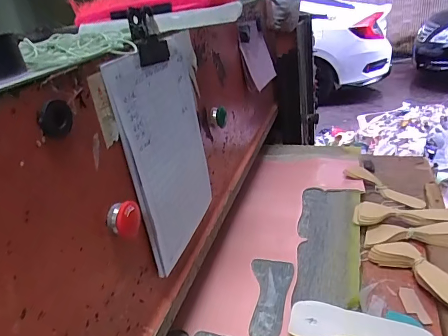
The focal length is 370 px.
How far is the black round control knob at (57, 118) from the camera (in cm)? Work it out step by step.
Endpoints: (55, 99), (55, 138)
Real size ≈ 3.3 cm
Size in the image = 138 − 99 = 39 px
Depth = focal length × real size ÷ size in the image = 370 × 3.3 ÷ 39 = 31.3 cm
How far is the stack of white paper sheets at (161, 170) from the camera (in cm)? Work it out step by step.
Endpoints: (107, 62), (168, 276)
Real size ≈ 30.2 cm
Size in the image = √((168 − 107)² + (276 − 62)²) = 223 px
Depth = focal length × real size ÷ size in the image = 370 × 30.2 ÷ 223 = 50.1 cm
